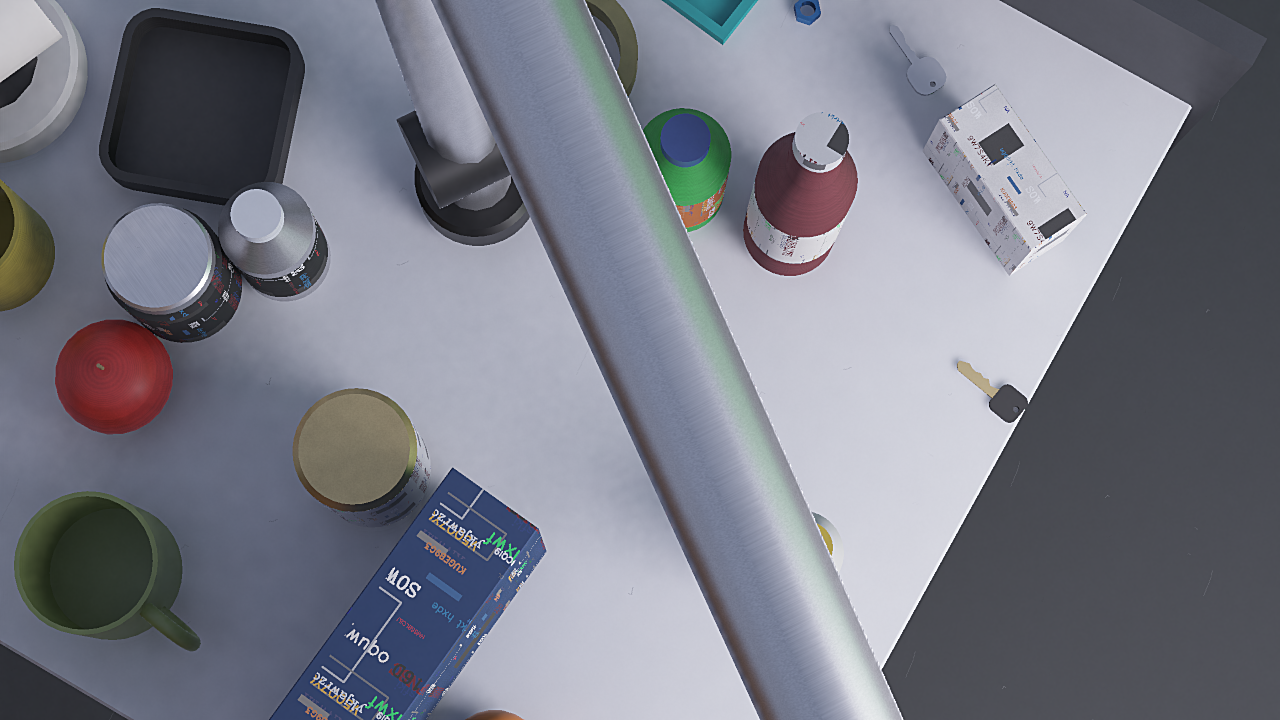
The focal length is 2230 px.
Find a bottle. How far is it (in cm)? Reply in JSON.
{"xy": [274, 241], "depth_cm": 134.0}
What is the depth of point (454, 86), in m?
1.206
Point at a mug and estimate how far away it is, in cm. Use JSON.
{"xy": [101, 569], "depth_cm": 141.0}
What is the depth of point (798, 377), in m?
1.440
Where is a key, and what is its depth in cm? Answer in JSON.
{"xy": [998, 396], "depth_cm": 143.6}
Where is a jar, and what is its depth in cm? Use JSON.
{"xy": [171, 272], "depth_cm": 134.3}
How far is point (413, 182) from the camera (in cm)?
145.8
